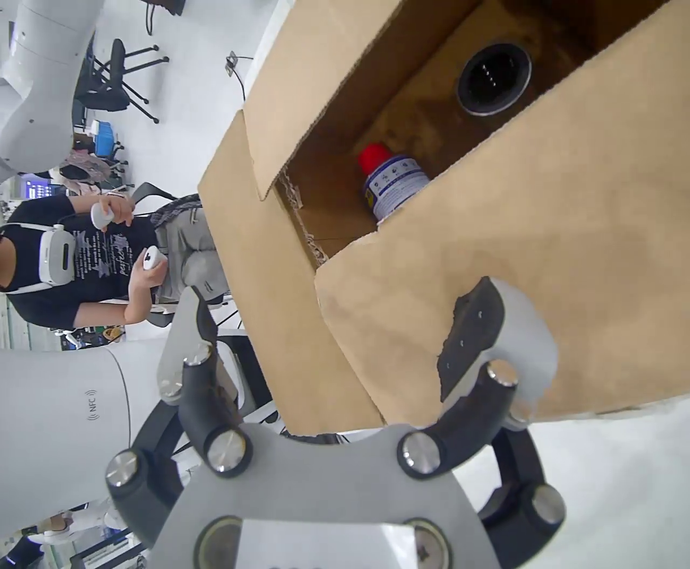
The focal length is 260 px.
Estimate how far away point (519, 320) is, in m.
0.076
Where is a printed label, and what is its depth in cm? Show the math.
Pixel: (399, 184)
Edge pixels: (368, 203), (417, 164)
Size in the image = sqrt((417 - 368)**2 + (203 - 164)**2) = 63 px
Actual size ~ 6.4 cm
Depth = focal length * actual size / size in the image = 260 * 6.4 / 63 = 26.4 cm
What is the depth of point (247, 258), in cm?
26.0
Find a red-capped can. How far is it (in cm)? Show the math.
Pixel: (376, 158)
Edge pixels: (363, 192), (408, 156)
Size in the image = sqrt((408 - 363)**2 + (192 - 156)**2) = 58 px
Actual size ~ 5.9 cm
Depth = focal length * actual size / size in the image = 260 * 5.9 / 58 = 26.4 cm
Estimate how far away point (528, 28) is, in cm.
20.3
